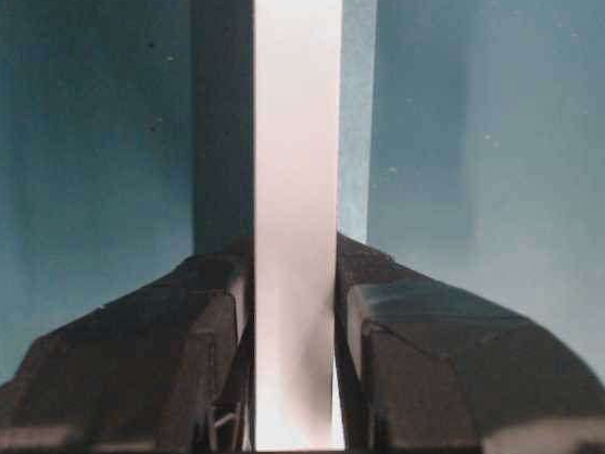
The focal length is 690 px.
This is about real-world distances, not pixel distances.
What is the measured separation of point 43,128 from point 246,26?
0.05 m

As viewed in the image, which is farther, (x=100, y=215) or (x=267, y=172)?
(x=100, y=215)

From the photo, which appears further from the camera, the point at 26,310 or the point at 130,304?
the point at 26,310

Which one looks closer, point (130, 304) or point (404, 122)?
point (130, 304)

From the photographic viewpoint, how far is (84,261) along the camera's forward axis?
0.532 feet

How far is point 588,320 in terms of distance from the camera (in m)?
0.17

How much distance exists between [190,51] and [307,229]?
0.06m

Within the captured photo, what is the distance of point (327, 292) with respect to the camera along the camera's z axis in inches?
4.97

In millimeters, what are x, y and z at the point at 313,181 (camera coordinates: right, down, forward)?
(2, -8, 122)

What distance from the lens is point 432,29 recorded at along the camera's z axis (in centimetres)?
15.2

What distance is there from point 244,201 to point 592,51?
85mm

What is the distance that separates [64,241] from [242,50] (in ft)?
0.20

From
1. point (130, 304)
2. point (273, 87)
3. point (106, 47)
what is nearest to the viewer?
point (130, 304)

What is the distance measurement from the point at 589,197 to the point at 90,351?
0.13 meters

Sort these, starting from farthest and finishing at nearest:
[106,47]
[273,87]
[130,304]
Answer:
[106,47] → [273,87] → [130,304]

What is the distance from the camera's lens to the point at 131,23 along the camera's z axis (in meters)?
0.15

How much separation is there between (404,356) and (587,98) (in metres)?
0.11

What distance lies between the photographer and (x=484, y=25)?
0.497 feet

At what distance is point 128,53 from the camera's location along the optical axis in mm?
152

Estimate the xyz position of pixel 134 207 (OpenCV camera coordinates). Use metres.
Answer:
(-0.039, -0.004, 0.159)

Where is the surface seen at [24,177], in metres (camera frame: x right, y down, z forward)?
(-0.064, -0.011, 0.158)

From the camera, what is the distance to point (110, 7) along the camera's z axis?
150 mm

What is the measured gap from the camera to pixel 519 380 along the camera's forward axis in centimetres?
6.8
